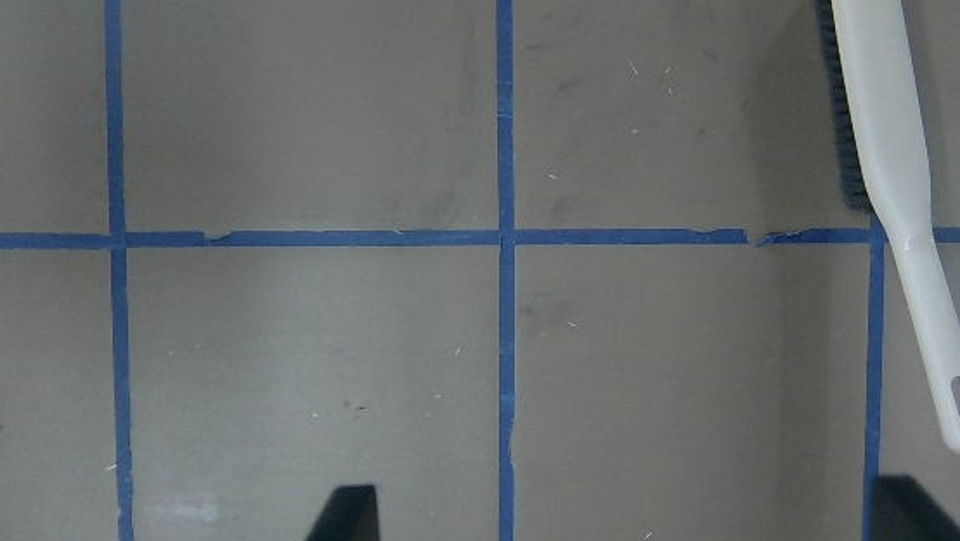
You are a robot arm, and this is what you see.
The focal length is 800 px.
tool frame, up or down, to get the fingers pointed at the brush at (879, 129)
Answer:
up
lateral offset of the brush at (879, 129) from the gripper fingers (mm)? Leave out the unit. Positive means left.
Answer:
-169
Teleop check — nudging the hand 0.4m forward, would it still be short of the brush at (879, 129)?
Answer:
No
